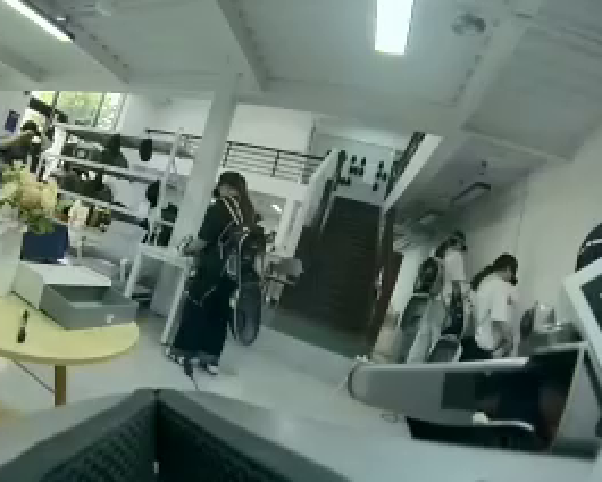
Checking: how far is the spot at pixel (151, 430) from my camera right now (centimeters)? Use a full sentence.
The distance from the camera to the spot at pixel (151, 430) is 9.1 cm.
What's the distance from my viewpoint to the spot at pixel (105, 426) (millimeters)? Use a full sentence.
From the lens, the spot at pixel (105, 426) is about 72 mm away.
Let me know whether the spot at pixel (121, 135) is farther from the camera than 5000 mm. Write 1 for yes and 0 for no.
0
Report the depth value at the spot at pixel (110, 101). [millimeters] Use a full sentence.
The spot at pixel (110, 101) lies at roughly 4079 mm from the camera.
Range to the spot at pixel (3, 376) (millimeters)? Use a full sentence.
From the lens, the spot at pixel (3, 376) is about 1197 mm away.
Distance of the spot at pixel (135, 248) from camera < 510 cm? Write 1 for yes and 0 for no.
1
